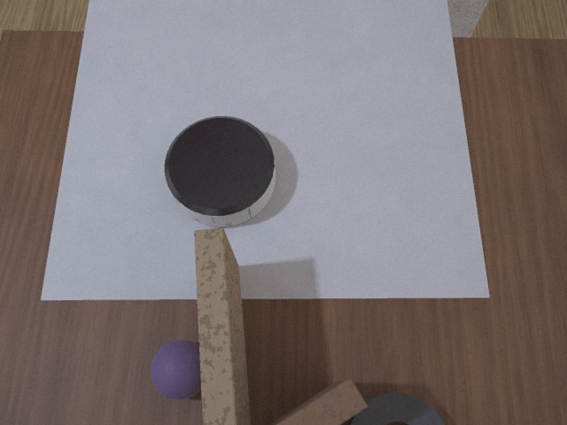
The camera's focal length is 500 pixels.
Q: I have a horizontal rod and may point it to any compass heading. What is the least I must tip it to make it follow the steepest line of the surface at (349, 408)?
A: 0 deg
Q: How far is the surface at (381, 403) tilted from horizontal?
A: 0 deg
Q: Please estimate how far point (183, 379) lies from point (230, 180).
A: 14.5 cm
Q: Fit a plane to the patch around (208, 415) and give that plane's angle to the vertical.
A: 89 deg
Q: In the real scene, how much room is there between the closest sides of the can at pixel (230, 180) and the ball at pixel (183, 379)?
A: 9.0 cm
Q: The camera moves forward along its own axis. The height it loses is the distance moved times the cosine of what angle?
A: 20 deg
